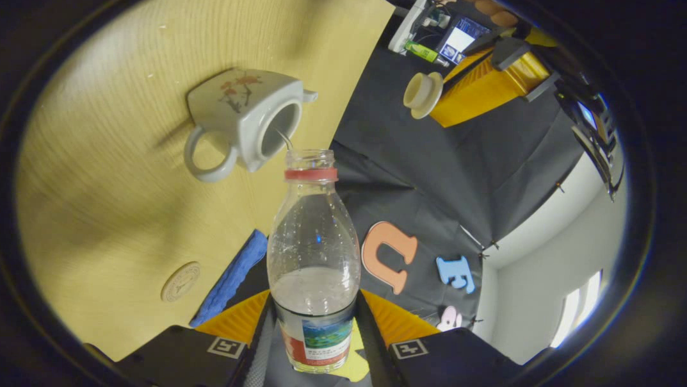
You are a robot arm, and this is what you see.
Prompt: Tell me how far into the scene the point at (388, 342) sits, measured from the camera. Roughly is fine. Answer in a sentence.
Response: I'd say 7 cm.

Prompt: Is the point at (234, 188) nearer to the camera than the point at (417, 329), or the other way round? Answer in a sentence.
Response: The closer one is the point at (417, 329).

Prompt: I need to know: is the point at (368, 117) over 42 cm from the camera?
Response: Yes

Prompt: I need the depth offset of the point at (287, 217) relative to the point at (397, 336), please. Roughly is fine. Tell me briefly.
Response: 3 cm farther.

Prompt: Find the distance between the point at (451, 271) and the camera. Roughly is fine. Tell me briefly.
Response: About 108 cm.

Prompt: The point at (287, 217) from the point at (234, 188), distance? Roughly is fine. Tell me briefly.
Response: About 28 cm apart.

